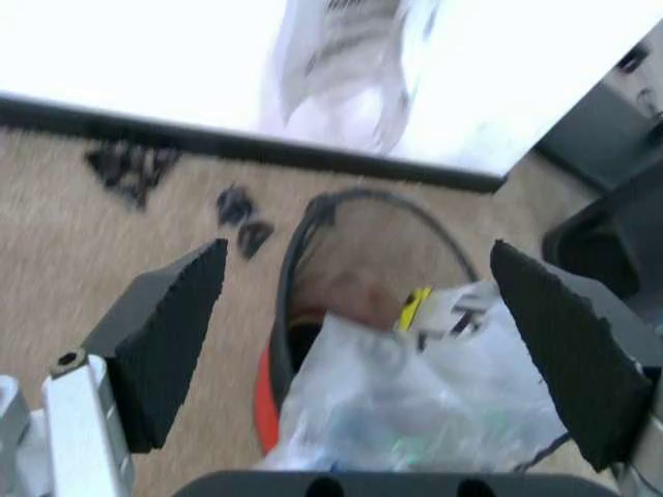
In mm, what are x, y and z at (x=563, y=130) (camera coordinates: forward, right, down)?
(997, 696, -270)

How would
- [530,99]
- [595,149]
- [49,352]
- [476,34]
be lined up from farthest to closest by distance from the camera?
[595,149] → [530,99] → [476,34] → [49,352]

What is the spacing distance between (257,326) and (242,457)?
0.14 meters

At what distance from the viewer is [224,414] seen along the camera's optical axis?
0.46 meters

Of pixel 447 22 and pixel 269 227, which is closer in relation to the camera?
pixel 447 22

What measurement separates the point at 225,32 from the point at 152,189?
0.22 meters

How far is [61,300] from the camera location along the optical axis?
0.43 metres

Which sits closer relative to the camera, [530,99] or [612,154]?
[530,99]

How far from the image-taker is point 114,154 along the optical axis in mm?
514

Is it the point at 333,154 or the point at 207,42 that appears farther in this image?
the point at 333,154

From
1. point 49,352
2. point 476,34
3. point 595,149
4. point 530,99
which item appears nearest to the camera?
point 49,352

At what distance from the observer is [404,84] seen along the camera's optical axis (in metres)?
0.38

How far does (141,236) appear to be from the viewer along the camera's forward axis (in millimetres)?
499

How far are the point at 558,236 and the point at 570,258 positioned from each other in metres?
0.06

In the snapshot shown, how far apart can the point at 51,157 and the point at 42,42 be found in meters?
0.13

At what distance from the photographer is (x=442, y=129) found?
0.65 m

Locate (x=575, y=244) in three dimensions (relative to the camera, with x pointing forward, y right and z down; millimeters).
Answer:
(779, 572, -11)

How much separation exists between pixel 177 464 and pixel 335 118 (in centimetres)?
45.4

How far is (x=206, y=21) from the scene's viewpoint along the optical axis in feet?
1.37

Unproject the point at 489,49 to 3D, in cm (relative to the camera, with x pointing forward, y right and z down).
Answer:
(52.7, 25.2, -23.9)

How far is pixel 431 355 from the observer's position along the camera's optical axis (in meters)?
0.23

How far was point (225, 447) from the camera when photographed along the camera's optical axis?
45.1cm

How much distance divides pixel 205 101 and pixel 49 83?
0.643 feet
